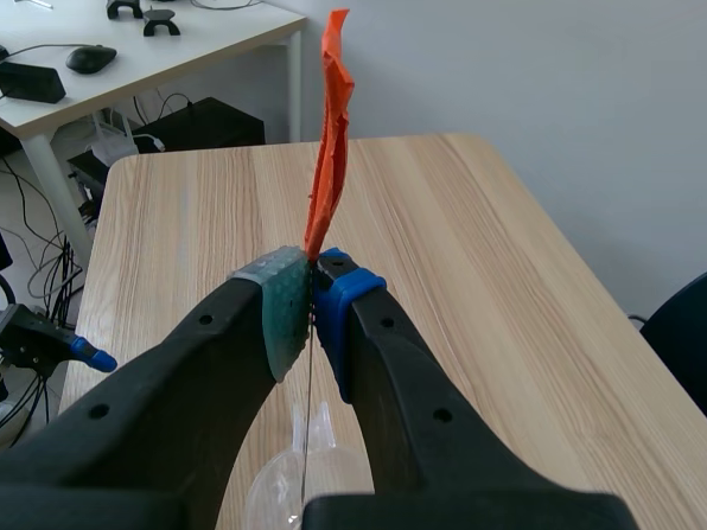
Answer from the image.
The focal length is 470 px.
<question>What's the z-distance of point (26, 177) from the camera? Give it in cm. Return JSON.</question>
<answer>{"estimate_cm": 171.6}</answer>
<question>Point (424, 49) further away than point (380, 186)? Return JSON.</question>
<answer>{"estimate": true}</answer>
<question>So how far away from us is point (632, 184) in this picture? Give it in cm. Return JSON.</question>
<answer>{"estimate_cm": 85.6}</answer>
<question>What depth does the camera see point (503, 370) at? Give it in cm. Return JSON.</question>
<answer>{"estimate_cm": 47.4}</answer>
<question>What's the camera's distance to point (235, 256)? Give it in cm. Return JSON.</question>
<answer>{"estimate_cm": 55.9}</answer>
